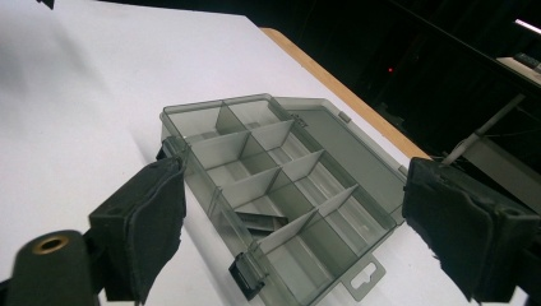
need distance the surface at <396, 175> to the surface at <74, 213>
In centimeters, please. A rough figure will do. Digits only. 35
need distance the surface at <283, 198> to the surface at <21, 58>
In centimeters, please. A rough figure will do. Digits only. 31
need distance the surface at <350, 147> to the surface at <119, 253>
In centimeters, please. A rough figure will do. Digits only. 35
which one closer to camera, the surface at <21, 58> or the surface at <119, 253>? surface at <119, 253>
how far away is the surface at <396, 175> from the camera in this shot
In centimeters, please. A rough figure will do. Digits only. 36
